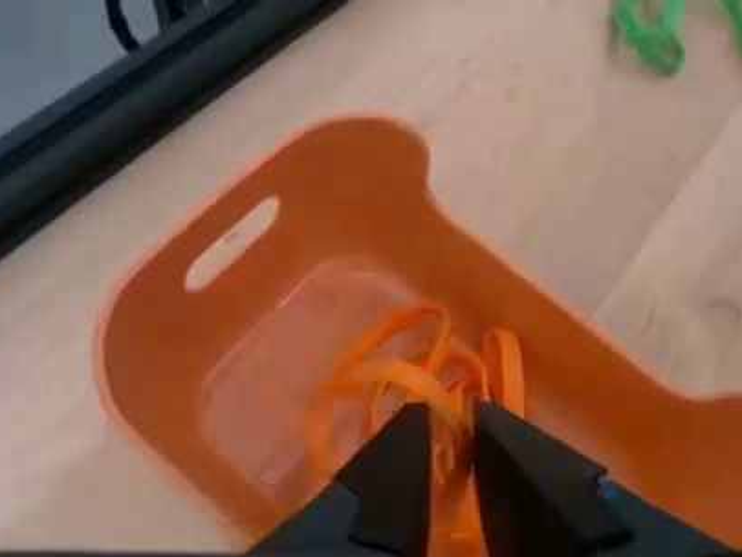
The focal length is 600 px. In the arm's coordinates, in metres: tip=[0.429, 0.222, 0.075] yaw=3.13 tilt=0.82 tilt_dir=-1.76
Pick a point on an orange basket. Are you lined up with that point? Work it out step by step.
Orange basket: at (325, 244)
Where the gripper would land, going straight down: (385, 508)
Offset right in the picture: about -0.024 m
Offset up in the picture: about 0.076 m
Picture right, in the arm's axes = (cos(yaw), sin(yaw)) = (cos(3.13), sin(3.13)) = (-1.000, 0.012)
Picture up, in the arm's axes = (-sin(yaw), cos(yaw)) = (-0.012, -1.000)
Move = offset right * picture right + offset up * picture up = -0.024 * (-1.000, 0.012) + 0.076 * (-0.012, -1.000) = (0.023, -0.076) m
Target = tip + move = (0.429, 0.222) + (0.023, -0.076) = (0.452, 0.146) m
Length of the move = sqrt(0.023^2 + (-0.076)^2) = 0.079 m
Lined up (within 0.02 m)? 0.079 >= 0.02, so no
